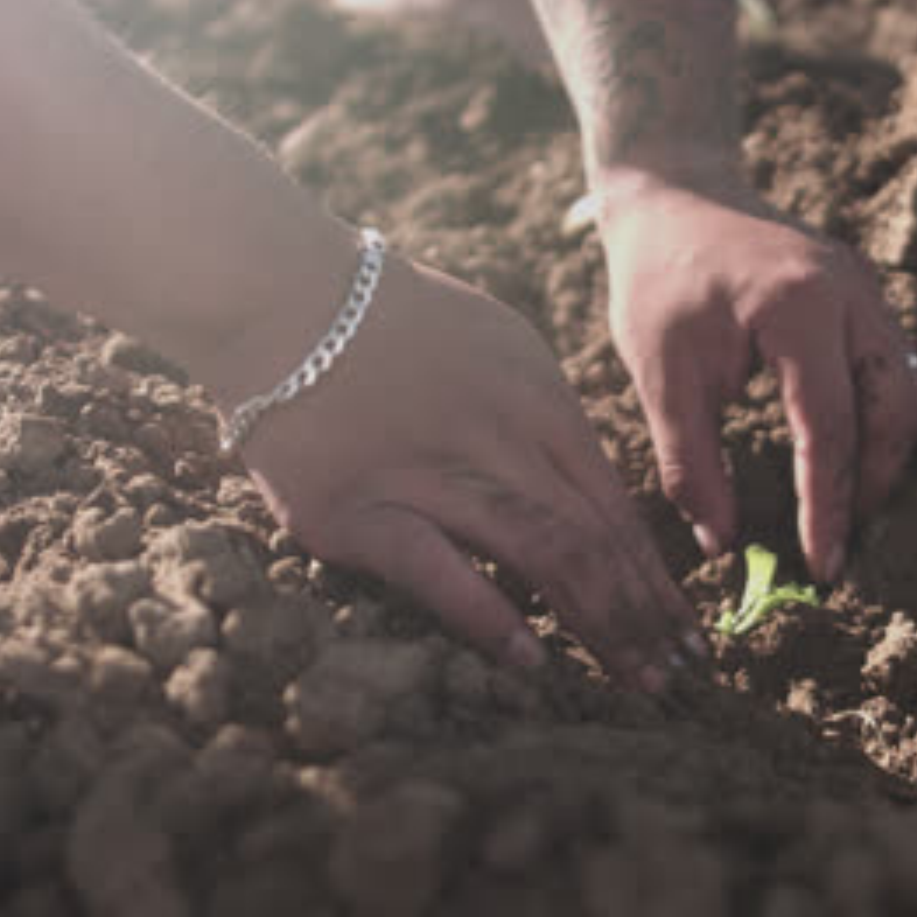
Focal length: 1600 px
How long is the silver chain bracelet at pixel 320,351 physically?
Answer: 6.8 cm
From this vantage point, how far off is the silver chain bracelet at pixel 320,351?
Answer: 41.1 cm
